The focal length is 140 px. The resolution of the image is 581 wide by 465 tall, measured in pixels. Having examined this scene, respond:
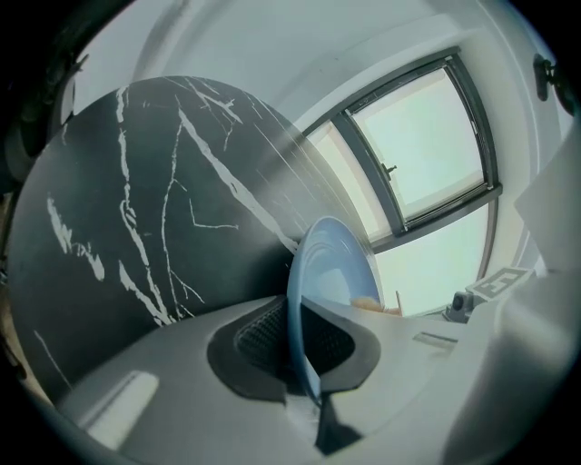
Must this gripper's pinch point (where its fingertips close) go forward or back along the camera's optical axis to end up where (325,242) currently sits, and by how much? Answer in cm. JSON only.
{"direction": "forward", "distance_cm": 6.5}

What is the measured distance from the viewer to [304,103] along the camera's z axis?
0.381 m

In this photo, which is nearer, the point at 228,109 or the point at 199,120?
the point at 199,120

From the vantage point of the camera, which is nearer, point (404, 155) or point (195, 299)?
point (195, 299)

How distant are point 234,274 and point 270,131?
28.6 centimetres

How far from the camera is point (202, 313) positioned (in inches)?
2.55

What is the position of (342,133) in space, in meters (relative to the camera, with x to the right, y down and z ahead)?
(0.290, -0.535, 0.636)

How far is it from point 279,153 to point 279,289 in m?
0.222

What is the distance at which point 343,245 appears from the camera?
0.201 m

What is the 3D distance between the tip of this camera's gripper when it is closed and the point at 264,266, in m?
0.037

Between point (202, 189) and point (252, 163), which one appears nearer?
point (202, 189)

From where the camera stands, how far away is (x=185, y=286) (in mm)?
64

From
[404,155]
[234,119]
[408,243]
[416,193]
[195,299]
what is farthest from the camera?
[408,243]

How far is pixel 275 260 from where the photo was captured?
0.414 feet

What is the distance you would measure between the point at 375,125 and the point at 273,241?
922 mm

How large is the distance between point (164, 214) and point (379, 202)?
1.008 meters

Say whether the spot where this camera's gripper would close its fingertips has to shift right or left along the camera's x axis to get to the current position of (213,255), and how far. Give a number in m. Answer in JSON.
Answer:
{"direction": "left", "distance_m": 0.059}

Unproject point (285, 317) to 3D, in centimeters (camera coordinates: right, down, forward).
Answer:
(-0.3, 6.8, 9.6)

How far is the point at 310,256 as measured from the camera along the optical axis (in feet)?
0.489

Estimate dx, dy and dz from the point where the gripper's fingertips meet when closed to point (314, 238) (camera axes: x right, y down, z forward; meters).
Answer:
(0.020, -0.044, 0.046)

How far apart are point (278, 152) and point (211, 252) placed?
21.6 centimetres

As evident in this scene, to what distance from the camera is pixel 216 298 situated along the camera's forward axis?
0.246 ft

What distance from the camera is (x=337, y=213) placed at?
0.339 meters

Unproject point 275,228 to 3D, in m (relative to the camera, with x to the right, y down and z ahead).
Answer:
(-0.015, -0.002, 0.144)

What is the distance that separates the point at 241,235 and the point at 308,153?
0.377m

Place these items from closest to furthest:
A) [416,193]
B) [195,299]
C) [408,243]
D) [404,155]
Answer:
[195,299]
[404,155]
[416,193]
[408,243]

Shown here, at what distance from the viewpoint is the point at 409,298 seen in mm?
1236
